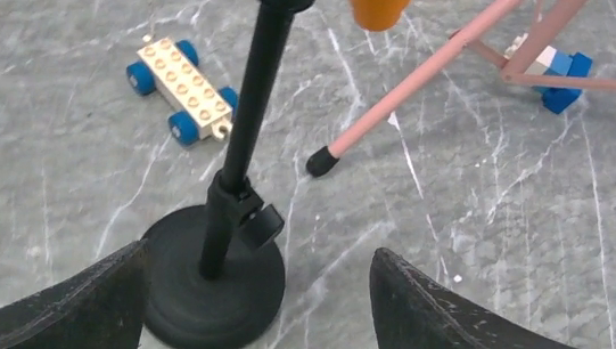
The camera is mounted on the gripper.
checking depth order, point (8,185) or point (334,130) nearer the camera?
point (8,185)
Tell me how far into the scene point (519,291) sits, measured from the camera.
roughly 42 centimetres
how far is it point (8,185) to point (57,234)
roughly 6 centimetres
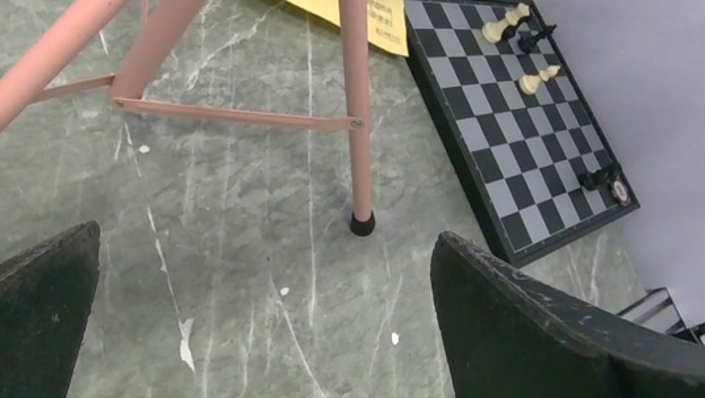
checking depth order, point (104,287) or point (650,104) nearer the camera?
point (104,287)
Tell me how far into the scene point (34,92) sits, measured from the camera.
roughly 20 centimetres
how far is it point (355,331) to point (104,287)
roughly 19 centimetres
